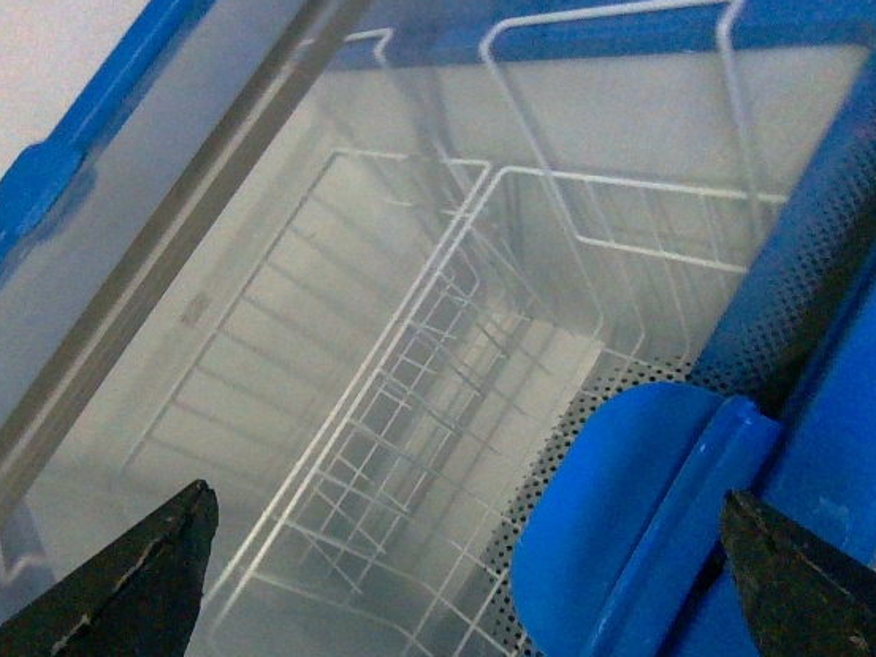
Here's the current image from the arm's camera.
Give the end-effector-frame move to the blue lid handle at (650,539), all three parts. The fingertips need to go 4.4 cm to the right, 3.2 cm down and 2.6 cm forward.
